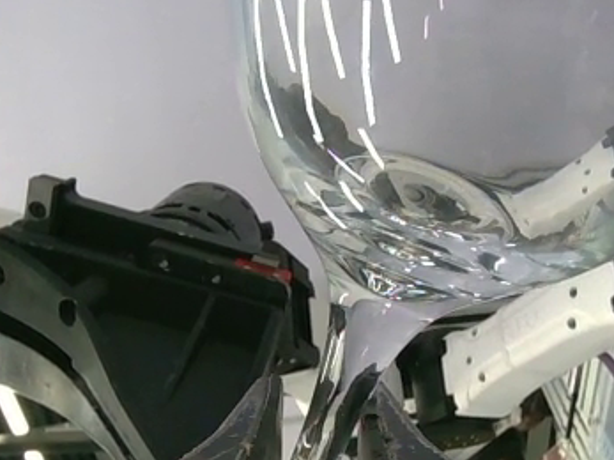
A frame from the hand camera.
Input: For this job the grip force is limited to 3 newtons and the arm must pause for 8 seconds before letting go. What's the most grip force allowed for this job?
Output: 3 newtons
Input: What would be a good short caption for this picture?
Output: Shiny clear stemware among robot parts
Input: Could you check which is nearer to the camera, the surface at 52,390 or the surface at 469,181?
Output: surface at 469,181
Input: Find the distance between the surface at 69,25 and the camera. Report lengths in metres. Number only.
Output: 0.619
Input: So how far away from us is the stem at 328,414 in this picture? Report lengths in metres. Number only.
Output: 0.128
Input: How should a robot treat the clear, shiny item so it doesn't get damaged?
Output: Grip it gently by the stem and avoid knocking it against anything hard.
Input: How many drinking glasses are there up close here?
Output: There is one glass.
